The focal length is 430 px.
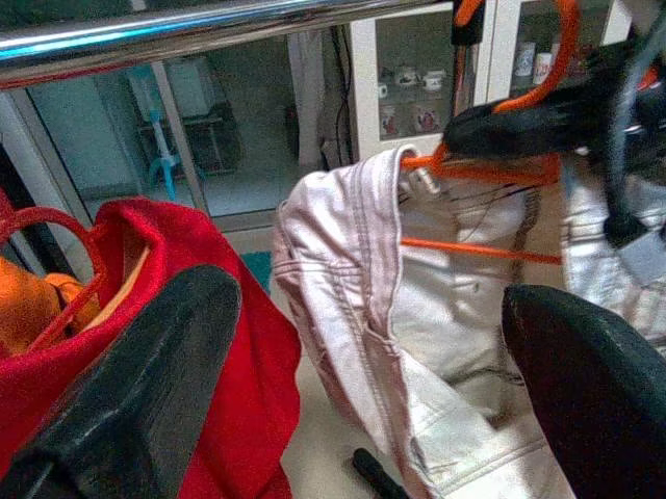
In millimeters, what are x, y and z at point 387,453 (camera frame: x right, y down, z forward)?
(36, 147, 302)

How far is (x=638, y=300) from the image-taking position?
0.240m

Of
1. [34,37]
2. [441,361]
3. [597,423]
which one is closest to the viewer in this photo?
[597,423]

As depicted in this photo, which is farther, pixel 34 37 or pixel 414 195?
pixel 414 195

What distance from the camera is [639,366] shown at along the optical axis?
6.2 centimetres

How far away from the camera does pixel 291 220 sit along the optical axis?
0.327 m

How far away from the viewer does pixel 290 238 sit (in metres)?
0.325

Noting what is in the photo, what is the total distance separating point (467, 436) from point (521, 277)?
124mm

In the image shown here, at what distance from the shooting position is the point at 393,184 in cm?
28.2

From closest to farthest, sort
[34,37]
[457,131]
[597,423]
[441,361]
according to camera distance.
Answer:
[597,423]
[34,37]
[457,131]
[441,361]

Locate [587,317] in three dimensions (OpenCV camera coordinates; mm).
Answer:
(44, 12, 74)

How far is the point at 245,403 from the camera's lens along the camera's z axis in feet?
1.324

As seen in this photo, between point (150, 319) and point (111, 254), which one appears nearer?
point (150, 319)

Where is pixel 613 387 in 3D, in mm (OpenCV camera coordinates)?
(42, 21, 63)

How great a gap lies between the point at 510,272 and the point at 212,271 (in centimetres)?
27.4

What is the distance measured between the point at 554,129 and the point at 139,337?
203 millimetres

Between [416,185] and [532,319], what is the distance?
0.713 feet

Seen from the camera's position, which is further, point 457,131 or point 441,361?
point 441,361

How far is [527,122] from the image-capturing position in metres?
0.202

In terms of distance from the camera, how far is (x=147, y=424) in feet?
0.198

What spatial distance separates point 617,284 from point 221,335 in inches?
9.20

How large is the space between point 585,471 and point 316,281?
253mm

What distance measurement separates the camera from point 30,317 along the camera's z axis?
10.08 inches
